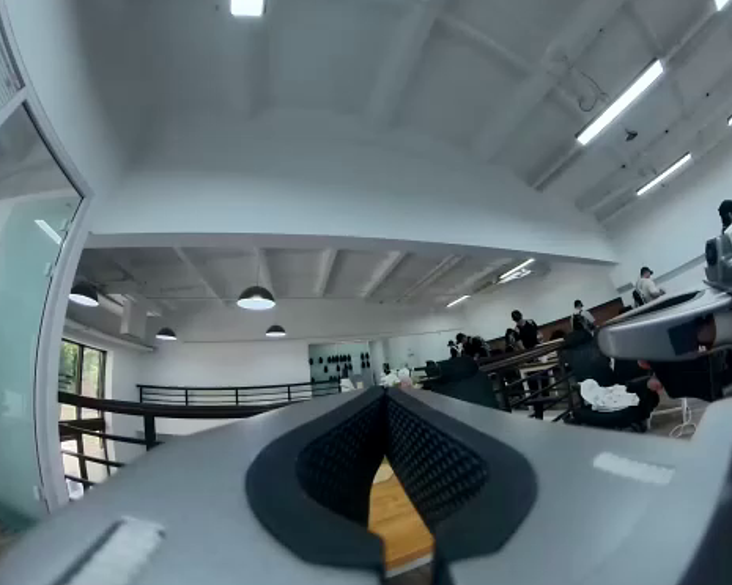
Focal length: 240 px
Q1. What's the camera depth reading for the spot at pixel (232, 335)?
A1. The camera is 574 centimeters from the spot at pixel (232, 335).

Q2. Please tell me the depth of the spot at pixel (243, 184) as seen from the camera.
A2. That's 169 centimeters.

Q3. Compared with the spot at pixel (510, 143), is the spot at pixel (488, 401) closer to the camera? Write 1 for yes and 0 for no.
A3. 1

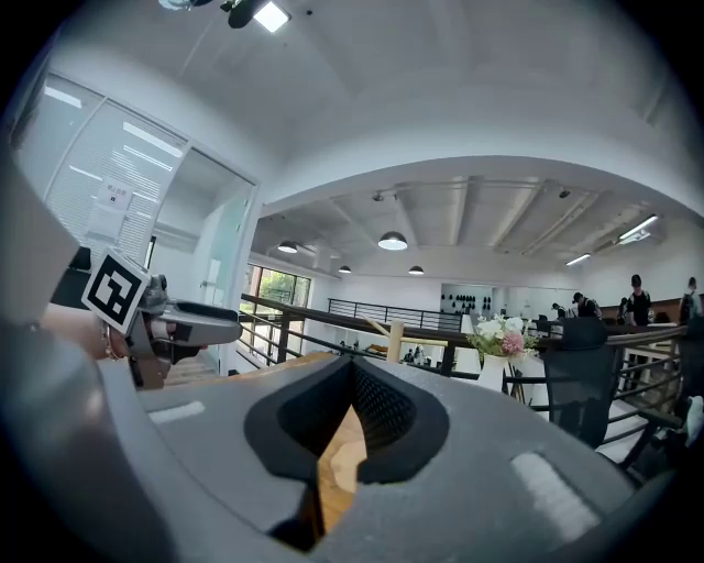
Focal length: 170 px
Q4. What's the camera depth reading for the spot at pixel (308, 135)?
A4. The camera is 182 centimeters from the spot at pixel (308, 135).

Q5. Please tell me the depth of the spot at pixel (397, 247) as seen from the camera.
A5. That's 283 centimeters.

Q6. Compared with the spot at pixel (370, 254), is the spot at pixel (341, 318) closer to the camera? Write 1 for yes and 0 for no.
A6. 1

